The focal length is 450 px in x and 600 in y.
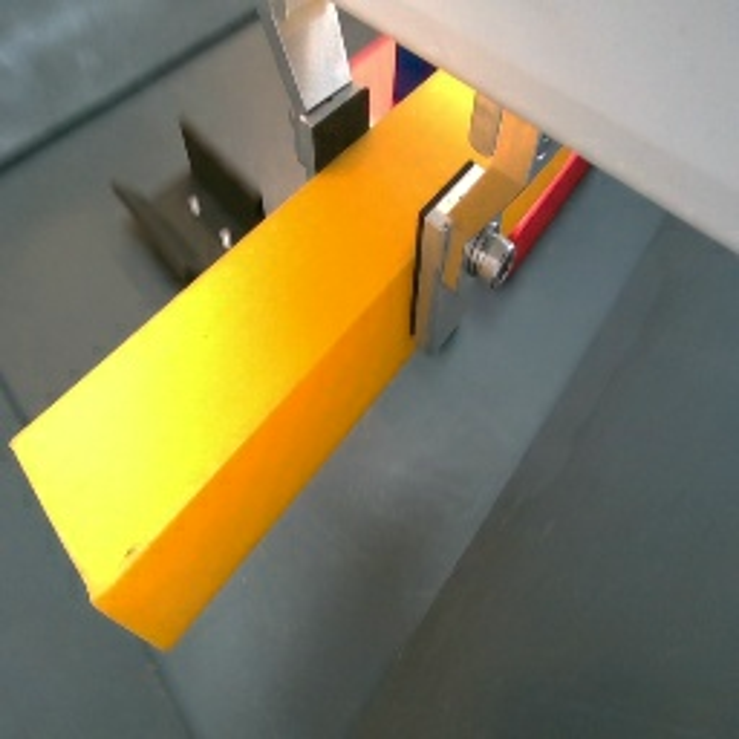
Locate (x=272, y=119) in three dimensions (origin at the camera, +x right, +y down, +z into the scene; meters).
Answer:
(-0.104, -0.220, 0.527)

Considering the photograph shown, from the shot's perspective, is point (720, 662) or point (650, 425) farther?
point (650, 425)

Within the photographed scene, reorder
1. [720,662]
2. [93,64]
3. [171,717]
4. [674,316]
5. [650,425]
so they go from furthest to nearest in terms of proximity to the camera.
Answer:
[93,64], [674,316], [650,425], [171,717], [720,662]

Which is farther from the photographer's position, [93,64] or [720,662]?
[93,64]

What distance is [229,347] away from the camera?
110 millimetres

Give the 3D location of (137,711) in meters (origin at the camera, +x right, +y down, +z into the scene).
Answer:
(-0.129, 0.148, 0.257)

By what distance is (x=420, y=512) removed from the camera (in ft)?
1.085

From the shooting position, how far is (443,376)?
15.00 inches

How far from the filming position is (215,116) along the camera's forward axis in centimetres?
52.8

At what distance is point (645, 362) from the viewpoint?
331 mm

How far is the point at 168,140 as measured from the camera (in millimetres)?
508

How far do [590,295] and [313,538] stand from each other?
1.002 ft

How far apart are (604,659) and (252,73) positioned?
1.910ft

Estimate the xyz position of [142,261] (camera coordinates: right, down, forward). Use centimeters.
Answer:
(-21.0, -7.8, 43.0)

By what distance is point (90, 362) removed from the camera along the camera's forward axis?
380mm

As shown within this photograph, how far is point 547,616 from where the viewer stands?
239mm

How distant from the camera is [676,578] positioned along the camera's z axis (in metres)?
0.213

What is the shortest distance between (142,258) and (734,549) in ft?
1.529

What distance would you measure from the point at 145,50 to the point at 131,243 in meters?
0.228

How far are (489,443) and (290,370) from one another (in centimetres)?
27.9

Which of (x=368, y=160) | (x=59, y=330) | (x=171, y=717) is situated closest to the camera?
(x=368, y=160)

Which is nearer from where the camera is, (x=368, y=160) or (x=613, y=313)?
(x=368, y=160)

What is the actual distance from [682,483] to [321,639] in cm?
22.5
